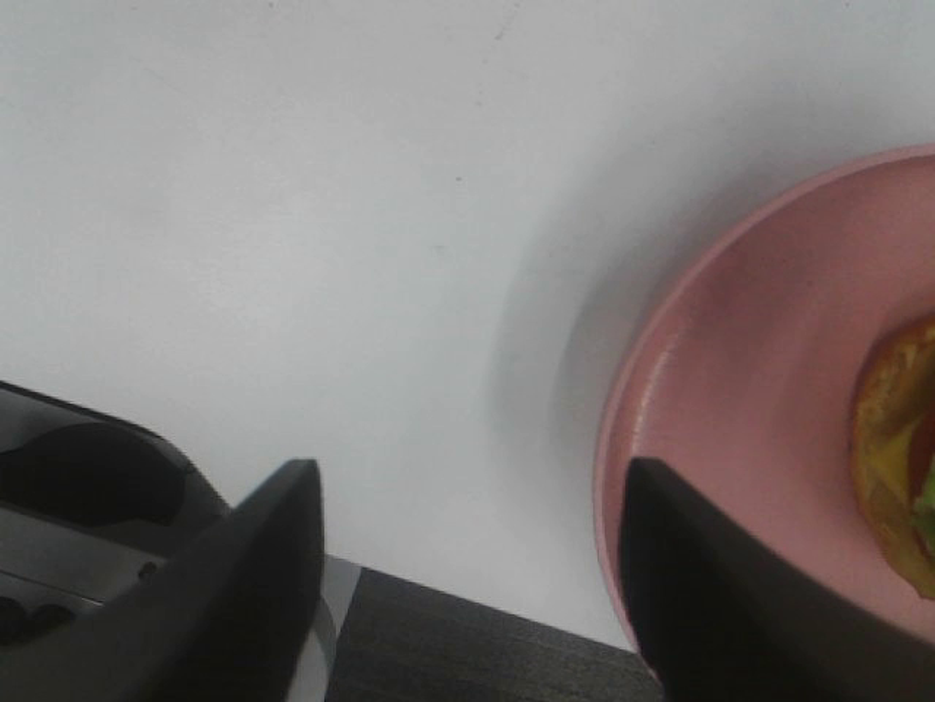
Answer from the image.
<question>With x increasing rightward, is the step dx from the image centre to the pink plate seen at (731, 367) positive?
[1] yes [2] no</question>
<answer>1</answer>
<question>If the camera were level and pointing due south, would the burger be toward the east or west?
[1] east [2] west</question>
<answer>2</answer>
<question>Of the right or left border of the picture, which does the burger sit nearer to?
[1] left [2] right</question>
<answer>2</answer>
